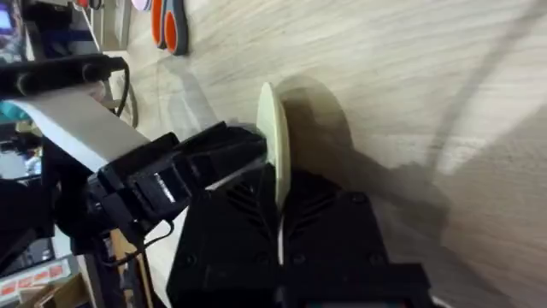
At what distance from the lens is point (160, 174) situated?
0.23 metres

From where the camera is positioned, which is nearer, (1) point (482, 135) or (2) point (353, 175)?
(1) point (482, 135)

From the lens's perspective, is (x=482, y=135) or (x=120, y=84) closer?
(x=482, y=135)

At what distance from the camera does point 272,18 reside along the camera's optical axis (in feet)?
0.75

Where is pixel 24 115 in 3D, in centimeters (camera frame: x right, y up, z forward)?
(-37.8, 5.0, 46.6)

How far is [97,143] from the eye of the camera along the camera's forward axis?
266 mm

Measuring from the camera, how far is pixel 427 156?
0.522 feet

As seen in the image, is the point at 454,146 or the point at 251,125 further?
the point at 251,125

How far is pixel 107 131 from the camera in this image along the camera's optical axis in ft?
0.93

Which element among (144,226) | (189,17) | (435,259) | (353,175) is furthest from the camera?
(189,17)

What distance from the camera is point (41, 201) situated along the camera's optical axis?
0.934ft

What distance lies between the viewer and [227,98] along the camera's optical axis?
0.30m

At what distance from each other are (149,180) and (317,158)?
125 millimetres

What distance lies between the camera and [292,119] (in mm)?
234

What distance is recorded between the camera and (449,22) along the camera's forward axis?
0.14 m

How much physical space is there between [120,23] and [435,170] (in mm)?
516

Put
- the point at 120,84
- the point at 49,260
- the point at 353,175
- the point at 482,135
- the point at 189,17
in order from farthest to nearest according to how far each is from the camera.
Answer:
the point at 49,260, the point at 120,84, the point at 189,17, the point at 353,175, the point at 482,135

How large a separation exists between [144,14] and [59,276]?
8.096 feet

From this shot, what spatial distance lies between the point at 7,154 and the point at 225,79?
3177 mm

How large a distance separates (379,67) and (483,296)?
126 mm

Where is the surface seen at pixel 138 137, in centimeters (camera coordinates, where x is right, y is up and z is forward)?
(-13.2, 1.2, 29.8)

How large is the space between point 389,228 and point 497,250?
55 mm

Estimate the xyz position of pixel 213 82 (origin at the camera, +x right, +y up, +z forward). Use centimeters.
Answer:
(-6.5, 6.8, 31.7)
